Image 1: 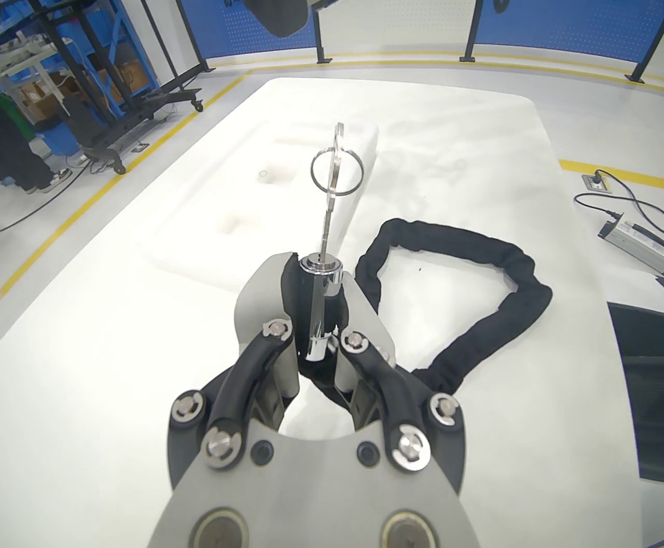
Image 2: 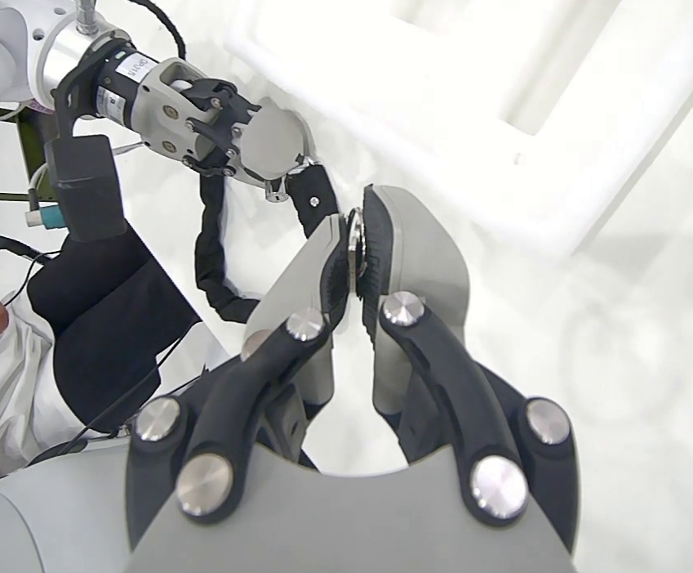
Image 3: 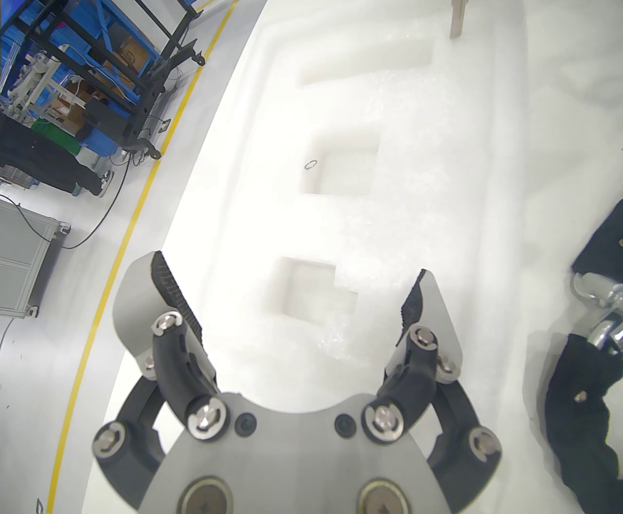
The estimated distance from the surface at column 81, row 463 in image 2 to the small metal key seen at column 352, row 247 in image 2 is 46.8 cm.
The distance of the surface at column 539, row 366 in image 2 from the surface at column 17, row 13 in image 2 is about 41.2 cm.
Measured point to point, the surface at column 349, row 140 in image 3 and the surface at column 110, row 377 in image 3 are 161.7 cm apart.
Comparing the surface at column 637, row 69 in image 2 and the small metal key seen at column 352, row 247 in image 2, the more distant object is the surface at column 637, row 69 in image 2.
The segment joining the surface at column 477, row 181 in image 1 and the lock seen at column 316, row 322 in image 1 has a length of 34.9 cm.
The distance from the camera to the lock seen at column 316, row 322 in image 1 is 11.0 cm.
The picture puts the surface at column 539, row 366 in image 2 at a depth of 23.9 cm.
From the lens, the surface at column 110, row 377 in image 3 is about 118.6 cm away.
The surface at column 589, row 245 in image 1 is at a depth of 25.6 cm.
